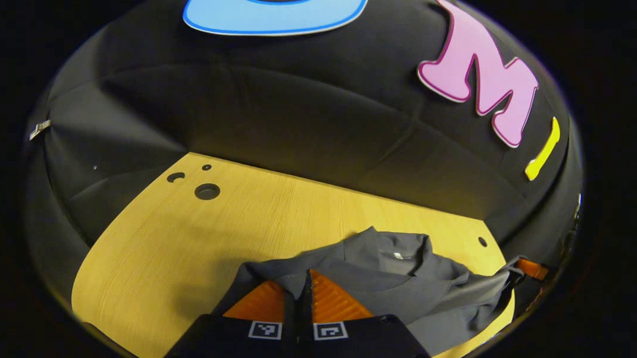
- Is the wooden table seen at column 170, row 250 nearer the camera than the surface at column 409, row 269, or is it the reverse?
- The wooden table seen at column 170, row 250 sits closer.
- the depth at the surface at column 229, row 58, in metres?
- Roughly 0.213 m from the viewpoint.
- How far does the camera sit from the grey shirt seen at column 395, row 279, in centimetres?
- Depth: 24.0 cm.
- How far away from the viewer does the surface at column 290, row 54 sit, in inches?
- 8.6 in, roughly.
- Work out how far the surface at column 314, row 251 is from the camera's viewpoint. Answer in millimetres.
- Approximately 272 mm.
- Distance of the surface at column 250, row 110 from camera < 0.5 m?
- yes
